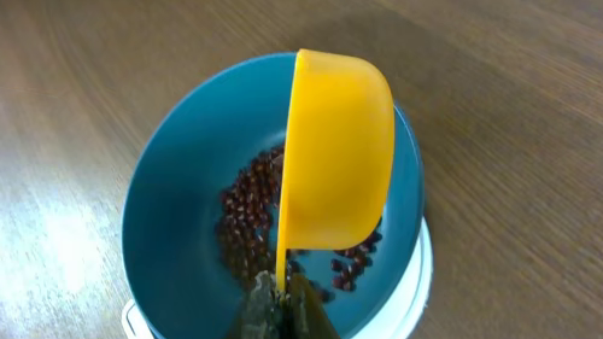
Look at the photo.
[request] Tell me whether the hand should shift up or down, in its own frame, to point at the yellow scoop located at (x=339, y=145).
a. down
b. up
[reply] b
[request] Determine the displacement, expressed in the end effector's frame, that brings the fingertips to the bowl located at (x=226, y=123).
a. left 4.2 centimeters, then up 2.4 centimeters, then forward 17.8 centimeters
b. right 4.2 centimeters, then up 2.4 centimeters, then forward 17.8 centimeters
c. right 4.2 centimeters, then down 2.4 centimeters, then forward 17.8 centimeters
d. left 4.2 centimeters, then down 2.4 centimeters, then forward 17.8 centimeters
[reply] d
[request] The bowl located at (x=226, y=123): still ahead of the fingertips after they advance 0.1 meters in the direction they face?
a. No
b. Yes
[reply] b
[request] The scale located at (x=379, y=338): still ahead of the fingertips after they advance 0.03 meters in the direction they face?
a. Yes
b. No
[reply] a
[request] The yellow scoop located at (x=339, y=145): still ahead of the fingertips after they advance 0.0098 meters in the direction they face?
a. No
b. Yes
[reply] b
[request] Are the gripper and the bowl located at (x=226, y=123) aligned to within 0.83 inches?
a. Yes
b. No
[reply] b
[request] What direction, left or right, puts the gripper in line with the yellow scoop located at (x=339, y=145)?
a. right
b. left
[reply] a
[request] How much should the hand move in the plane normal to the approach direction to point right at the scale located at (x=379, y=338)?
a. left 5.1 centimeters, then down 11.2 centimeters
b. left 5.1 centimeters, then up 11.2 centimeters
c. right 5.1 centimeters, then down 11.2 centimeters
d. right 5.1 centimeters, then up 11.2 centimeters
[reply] c
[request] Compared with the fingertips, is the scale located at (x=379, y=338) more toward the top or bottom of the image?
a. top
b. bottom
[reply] b
